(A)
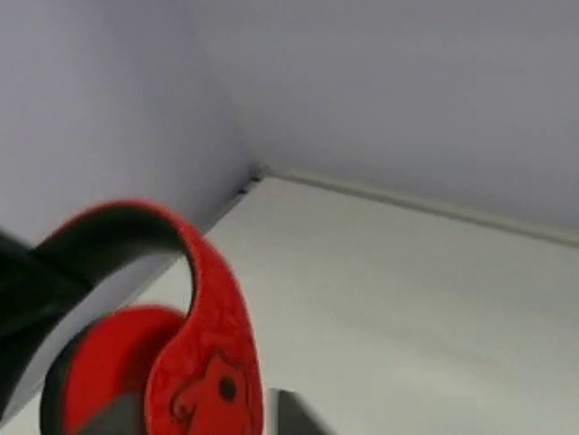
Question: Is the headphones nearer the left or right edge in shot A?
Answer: left

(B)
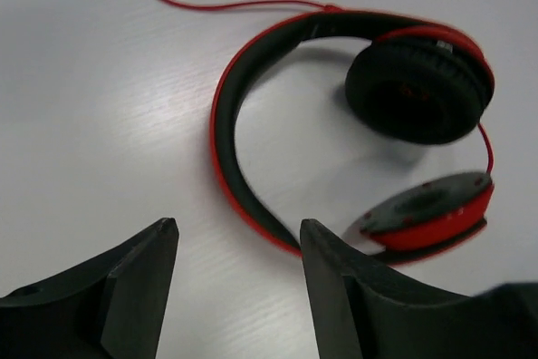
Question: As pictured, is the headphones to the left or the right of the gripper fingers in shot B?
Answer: right

